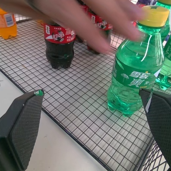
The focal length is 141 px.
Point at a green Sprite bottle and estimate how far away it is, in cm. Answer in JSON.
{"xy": [135, 67], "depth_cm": 16.9}
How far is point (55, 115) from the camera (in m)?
0.238
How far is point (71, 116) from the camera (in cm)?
23.9
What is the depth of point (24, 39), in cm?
40.4
